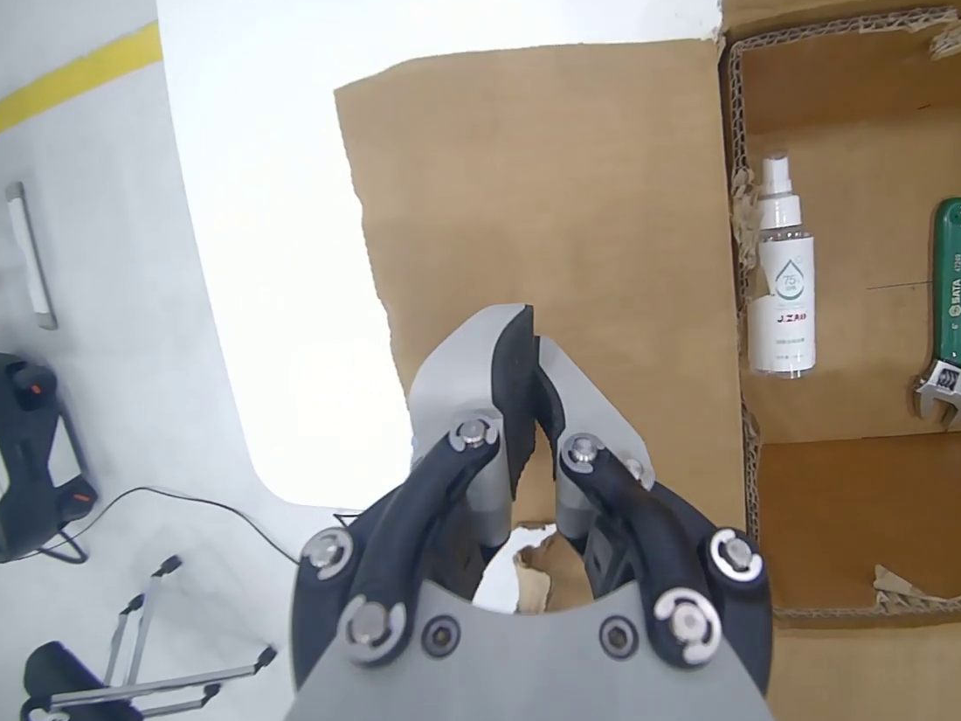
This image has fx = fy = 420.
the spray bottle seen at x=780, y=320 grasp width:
1.2 inches
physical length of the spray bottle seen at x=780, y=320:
5.4 inches
